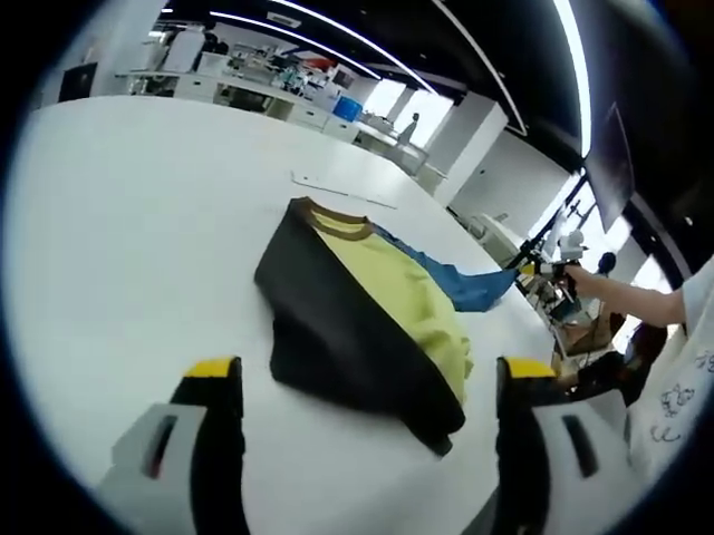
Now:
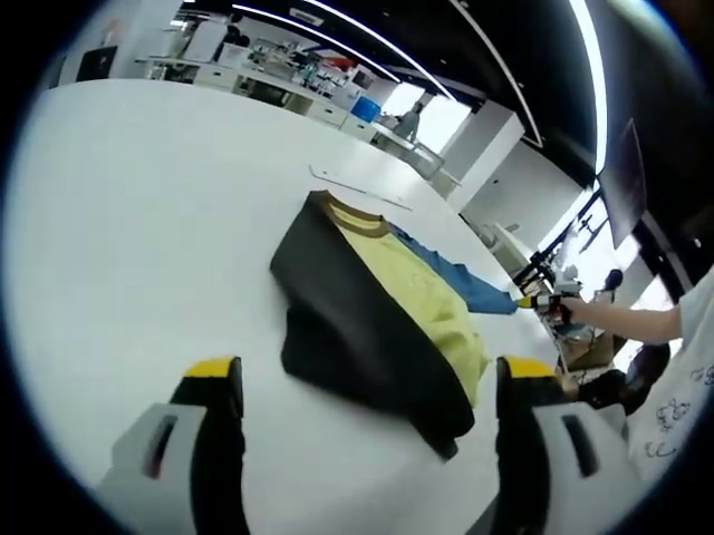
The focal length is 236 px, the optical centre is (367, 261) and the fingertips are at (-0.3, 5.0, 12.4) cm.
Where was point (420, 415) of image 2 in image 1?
[411, 415]
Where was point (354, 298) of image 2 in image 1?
[337, 304]
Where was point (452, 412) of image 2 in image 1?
[442, 410]
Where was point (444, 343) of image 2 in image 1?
[428, 343]
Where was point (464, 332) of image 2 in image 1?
[450, 331]
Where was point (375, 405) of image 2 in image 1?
[366, 408]
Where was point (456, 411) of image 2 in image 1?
[446, 409]
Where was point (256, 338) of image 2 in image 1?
[244, 347]
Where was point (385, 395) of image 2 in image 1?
[374, 397]
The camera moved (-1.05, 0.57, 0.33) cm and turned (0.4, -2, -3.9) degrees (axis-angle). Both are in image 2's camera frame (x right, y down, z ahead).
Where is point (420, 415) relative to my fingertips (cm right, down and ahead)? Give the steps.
In image 1: (411, 415)
Lens distortion: too large to triangulate
Estimated depth ≈ 17.0 cm
Right of the camera ≈ 4.6 cm
Down from the camera ≈ 13.5 cm
From the fingertips = (right, down, depth) - fingertips = (4.6, 13.5, 17.0) - (-0.3, 5.0, 12.4) = (4.9, 8.5, 4.6) cm
Between the fingers? no
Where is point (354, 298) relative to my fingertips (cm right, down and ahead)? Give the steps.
In image 1: (337, 304)
Lens distortion: small
With the camera's turn undone = (337, 304) rotated by (-0.4, 2, 3.9) degrees = (342, 304)
Disparity in x = 342 - 354 = -12 px
Pixels from centre = 342 - 367 = -25 px
Depth = (focal length * move right - pixels from centre * move ahead) / disparity = (236 * (-1.05) - (-25) * 0.33) / (-12) = (-247.8 - (-8.25)) / (-12) = -239.55 / (-12) = 20.0 cm
Right of the camera = (x - centre x) * depth / focal length = (354 - 367) * 20.0 / 236 = -1.1 cm
Down from the camera = (y - centre y) * depth / focal length = (298 - 261) * 20.0 / 236 = 3.1 cm
From the fingertips = (right, down, depth) - fingertips = (-1.1, 3.1, 20.0) - (-0.3, 5.0, 12.4) = (-0.8, -1.9, 7.6) cm
Between the fingers? no
